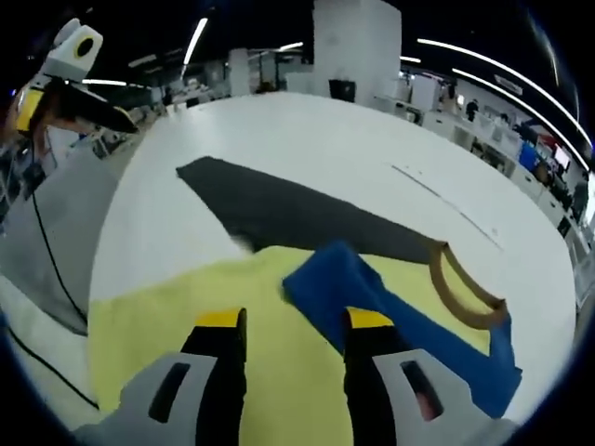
- depth of the spot at pixel 187,169
(in centimetres) Number only.
= 35.9
- Compare the depth of the spot at pixel 143,234 and the spot at pixel 179,189; which is closer to the camera?
= spot at pixel 143,234
- How far away from the viewer does the spot at pixel 215,96 sit in centimetres? Number only.
= 447.6
- camera to the spot at pixel 280,282 distance pls
(in centimetres) Number only.
= 17.4
- From the camera's point of view, is the spot at pixel 251,69 more than 220 centimeters away?
= yes
- The spot at pixel 251,69 and the spot at pixel 187,169: distance in centimetres? Number only.
= 607.0
